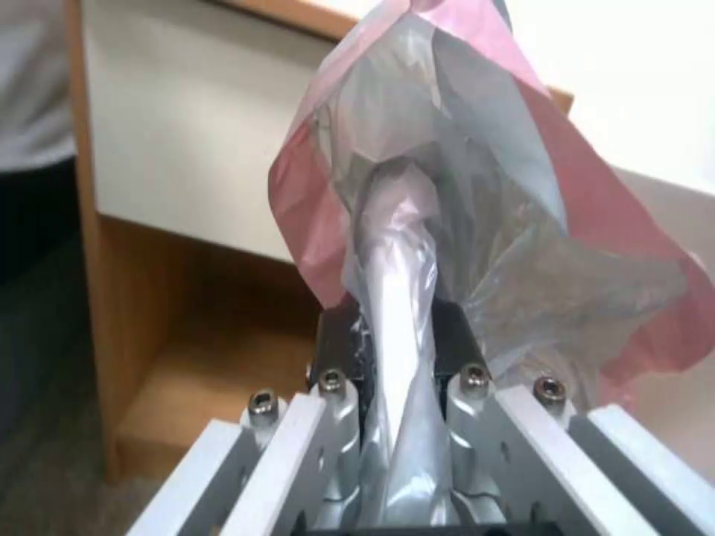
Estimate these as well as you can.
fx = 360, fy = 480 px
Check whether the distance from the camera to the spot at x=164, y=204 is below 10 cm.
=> no
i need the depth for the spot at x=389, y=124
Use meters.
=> 0.127 m
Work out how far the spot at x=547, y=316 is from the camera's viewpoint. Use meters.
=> 0.158 m
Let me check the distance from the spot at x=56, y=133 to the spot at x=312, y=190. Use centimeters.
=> 33.4 cm
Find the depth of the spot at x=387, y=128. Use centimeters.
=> 12.7 cm
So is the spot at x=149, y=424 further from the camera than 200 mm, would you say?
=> yes
